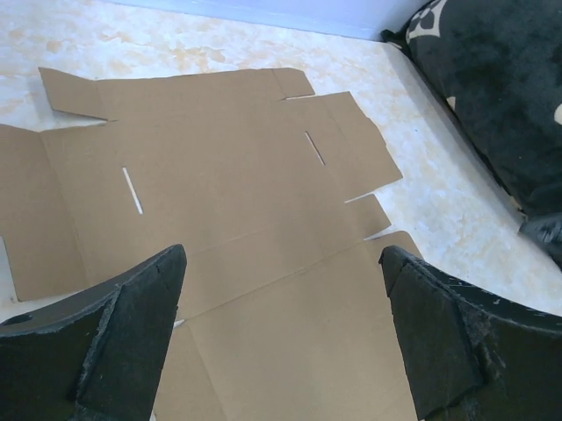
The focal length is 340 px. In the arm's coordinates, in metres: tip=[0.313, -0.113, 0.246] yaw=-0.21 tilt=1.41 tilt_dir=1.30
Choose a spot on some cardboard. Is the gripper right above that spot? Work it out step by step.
Cardboard: pixel (241, 170)
Spot straight below the gripper: (207, 339)
Gap right in the picture ≈ 0.017 m
Gap up in the picture ≈ 0.203 m
Picture right, in the arm's axes = (cos(yaw), sin(yaw)) = (cos(-0.21), sin(-0.21)) = (0.978, -0.208)
Picture up, in the arm's axes = (-sin(yaw), cos(yaw)) = (0.208, 0.978)
Move = gap right * picture right + gap up * picture up = 0.017 * (0.978, -0.208) + 0.203 * (0.208, 0.978) = (0.059, 0.195) m
Goal = tip + move = (0.313, -0.113) + (0.059, 0.195) = (0.372, 0.082) m
Length of the move = sqrt(0.059^2 + 0.195^2) = 0.204 m
Lined up (within 0.02 m)? 0.204 >= 0.02, so no
